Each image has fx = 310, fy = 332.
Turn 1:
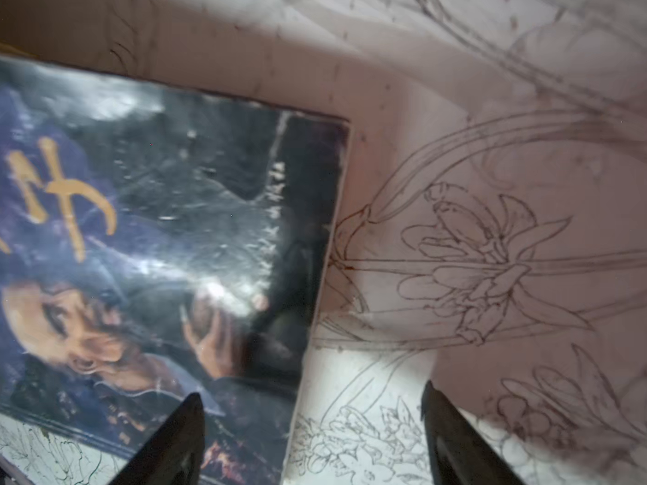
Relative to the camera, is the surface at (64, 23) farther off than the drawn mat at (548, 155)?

yes

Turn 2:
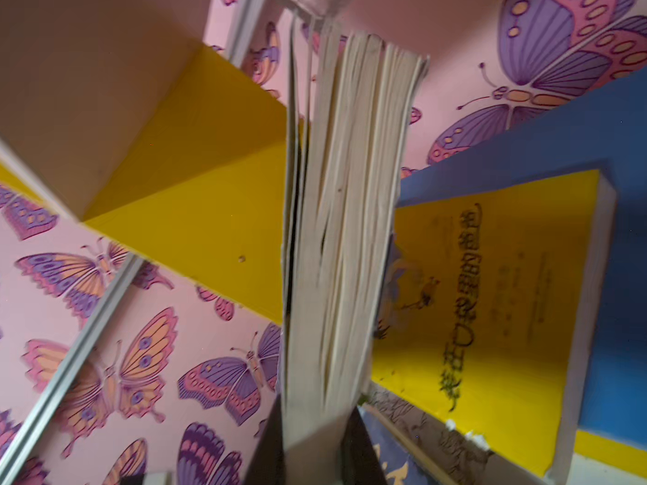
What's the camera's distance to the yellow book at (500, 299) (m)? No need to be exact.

0.19 m

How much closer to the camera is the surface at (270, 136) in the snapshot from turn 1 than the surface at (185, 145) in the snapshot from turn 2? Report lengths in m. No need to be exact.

0.20 m

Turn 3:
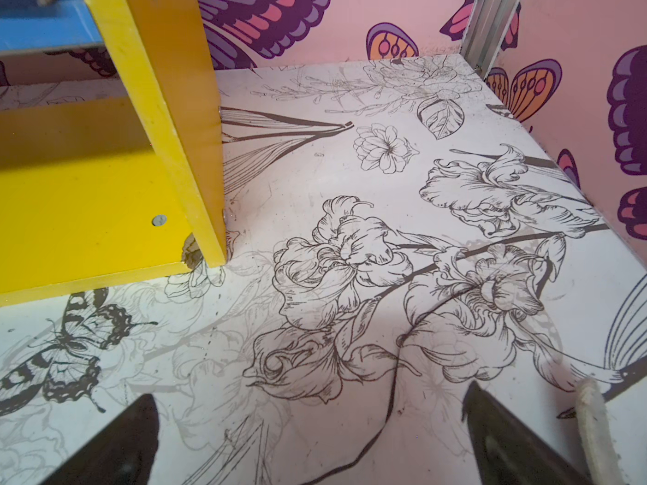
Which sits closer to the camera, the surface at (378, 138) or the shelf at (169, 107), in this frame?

the shelf at (169, 107)

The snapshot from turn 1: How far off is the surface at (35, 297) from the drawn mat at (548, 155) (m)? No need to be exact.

0.17 m

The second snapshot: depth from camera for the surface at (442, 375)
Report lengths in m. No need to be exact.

0.20 m

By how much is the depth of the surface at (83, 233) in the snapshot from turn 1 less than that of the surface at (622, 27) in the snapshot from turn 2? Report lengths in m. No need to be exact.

0.19 m

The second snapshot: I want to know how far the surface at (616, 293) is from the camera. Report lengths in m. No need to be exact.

0.16 m

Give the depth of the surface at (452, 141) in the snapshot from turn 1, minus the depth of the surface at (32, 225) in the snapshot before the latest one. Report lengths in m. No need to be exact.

-0.45 m

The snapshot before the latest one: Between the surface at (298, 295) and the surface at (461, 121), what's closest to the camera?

the surface at (298, 295)

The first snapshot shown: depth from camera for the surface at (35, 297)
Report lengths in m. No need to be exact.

0.11 m

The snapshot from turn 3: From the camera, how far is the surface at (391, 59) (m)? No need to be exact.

0.37 m

